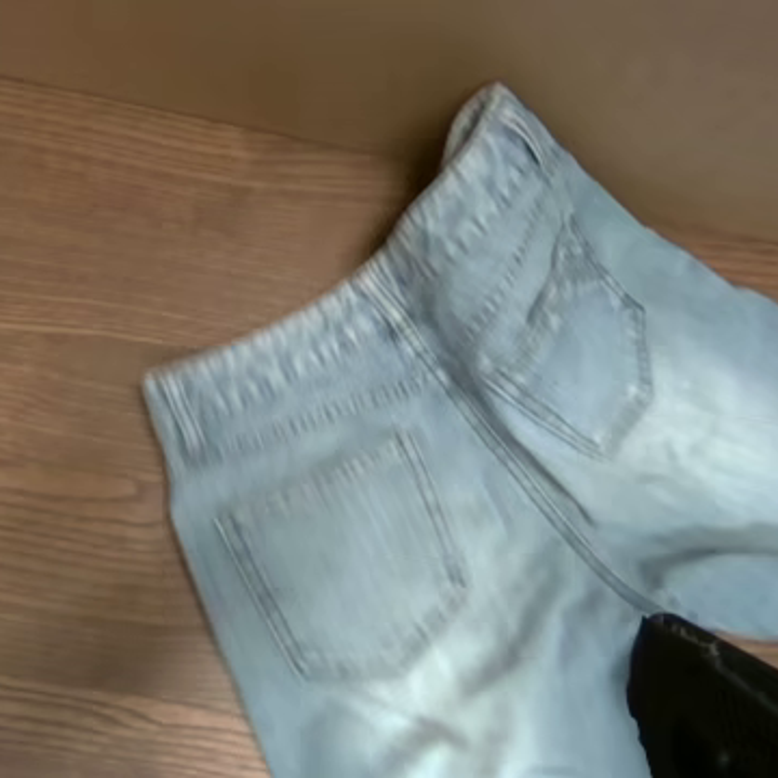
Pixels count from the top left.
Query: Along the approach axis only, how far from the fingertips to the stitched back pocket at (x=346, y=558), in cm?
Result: 27.8
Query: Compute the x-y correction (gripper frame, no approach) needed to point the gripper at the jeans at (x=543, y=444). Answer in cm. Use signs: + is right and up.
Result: 16.1, -16.7
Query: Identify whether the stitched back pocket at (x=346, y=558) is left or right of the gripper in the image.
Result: right
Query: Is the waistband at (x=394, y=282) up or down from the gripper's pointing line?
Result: down
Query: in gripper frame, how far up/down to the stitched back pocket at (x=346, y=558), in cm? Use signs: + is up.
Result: -21.5
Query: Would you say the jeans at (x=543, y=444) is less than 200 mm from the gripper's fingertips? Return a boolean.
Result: False
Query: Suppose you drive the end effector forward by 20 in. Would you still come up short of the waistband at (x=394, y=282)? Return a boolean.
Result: False
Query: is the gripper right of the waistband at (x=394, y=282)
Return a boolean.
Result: False
